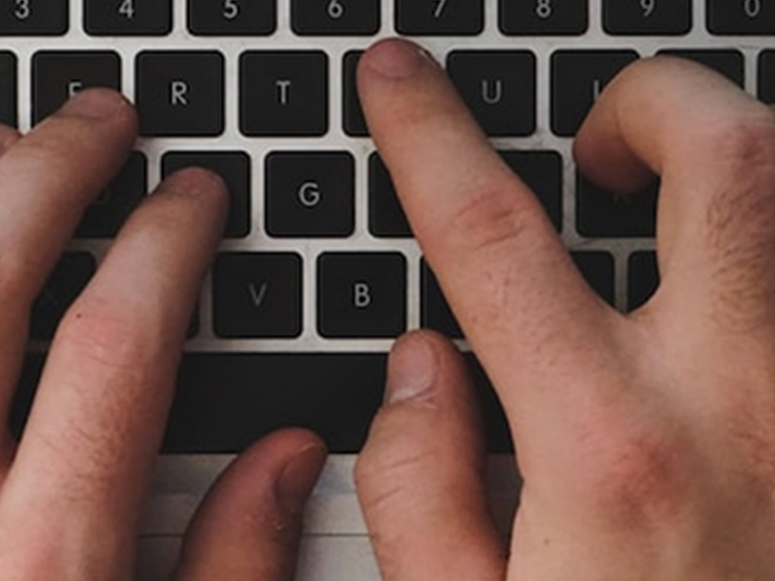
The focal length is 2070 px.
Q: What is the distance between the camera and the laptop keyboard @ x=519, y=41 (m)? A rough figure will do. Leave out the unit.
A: 0.38
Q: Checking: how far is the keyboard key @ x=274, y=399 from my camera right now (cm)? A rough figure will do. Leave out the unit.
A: 38
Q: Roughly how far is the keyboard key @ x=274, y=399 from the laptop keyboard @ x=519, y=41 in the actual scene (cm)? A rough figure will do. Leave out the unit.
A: 8
